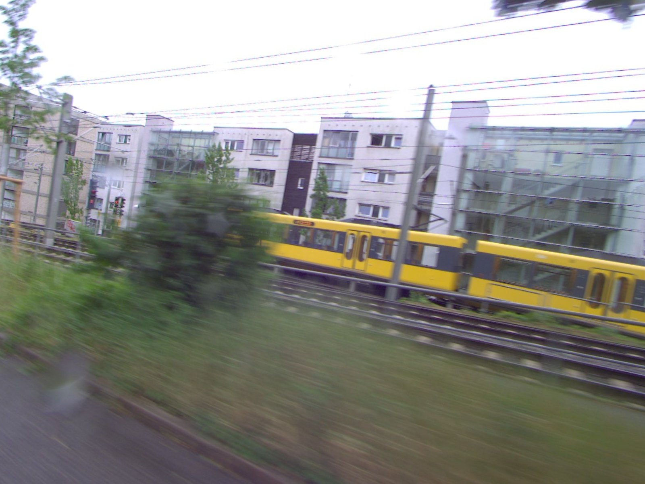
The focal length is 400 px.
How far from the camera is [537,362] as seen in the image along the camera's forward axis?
745cm

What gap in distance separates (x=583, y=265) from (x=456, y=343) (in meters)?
12.0

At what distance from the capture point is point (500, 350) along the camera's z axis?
7924mm

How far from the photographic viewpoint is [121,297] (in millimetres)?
4616

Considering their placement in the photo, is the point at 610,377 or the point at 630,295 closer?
the point at 610,377

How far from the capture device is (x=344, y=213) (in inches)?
1246

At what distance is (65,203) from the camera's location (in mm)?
55476

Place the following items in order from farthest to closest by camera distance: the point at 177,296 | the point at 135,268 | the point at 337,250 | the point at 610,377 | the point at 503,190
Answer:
1. the point at 503,190
2. the point at 337,250
3. the point at 610,377
4. the point at 135,268
5. the point at 177,296

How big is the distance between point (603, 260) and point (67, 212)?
62.4 meters

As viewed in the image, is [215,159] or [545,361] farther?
[215,159]

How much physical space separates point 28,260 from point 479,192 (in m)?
26.4

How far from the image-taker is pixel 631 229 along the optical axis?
23.4 meters

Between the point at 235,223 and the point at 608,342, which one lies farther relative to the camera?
the point at 608,342

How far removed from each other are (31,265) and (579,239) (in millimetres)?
30612

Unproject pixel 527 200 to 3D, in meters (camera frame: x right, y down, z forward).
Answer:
(14.56, -2.86, 29.37)

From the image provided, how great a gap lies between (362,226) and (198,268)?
18.4 meters

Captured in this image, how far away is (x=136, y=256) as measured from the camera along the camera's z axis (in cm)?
393

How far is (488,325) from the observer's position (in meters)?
11.2

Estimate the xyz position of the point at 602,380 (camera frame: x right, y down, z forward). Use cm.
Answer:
(464, 223, 682)

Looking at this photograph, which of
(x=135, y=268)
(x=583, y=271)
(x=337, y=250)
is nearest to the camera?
(x=135, y=268)

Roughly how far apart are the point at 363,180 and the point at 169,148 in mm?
25637

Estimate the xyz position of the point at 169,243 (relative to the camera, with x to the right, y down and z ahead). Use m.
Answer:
(-1.61, 0.01, 4.09)

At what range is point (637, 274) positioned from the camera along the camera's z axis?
16309 millimetres
